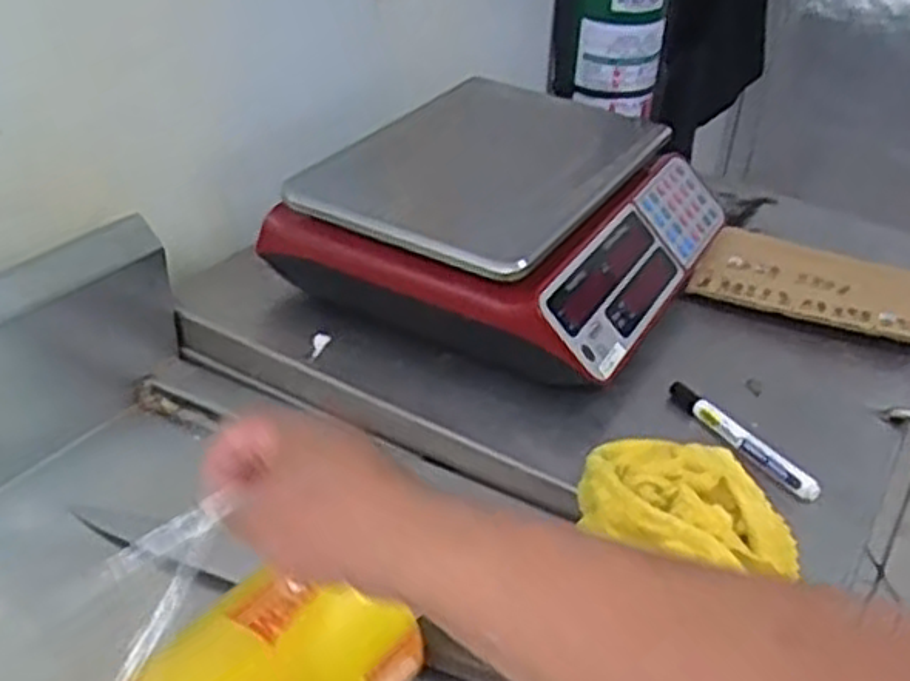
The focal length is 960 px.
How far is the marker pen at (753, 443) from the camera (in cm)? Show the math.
Edges: (669, 387), (818, 497)
Real span across the view ~ 13.9 cm
Span in pixels = sqrt((818 - 669)**2 + (497 - 387)**2) = 185 px
Depth = focal length * real span / span in pixels = 960 * 13.9 / 185 = 72.1 cm
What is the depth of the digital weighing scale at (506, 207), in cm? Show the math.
Edges: (295, 175), (665, 309)
Real span across the view ~ 35.9 cm
Span in pixels = sqrt((665 - 295)**2 + (309 - 175)**2) = 394 px
Depth = focal length * real span / span in pixels = 960 * 35.9 / 394 = 87.5 cm
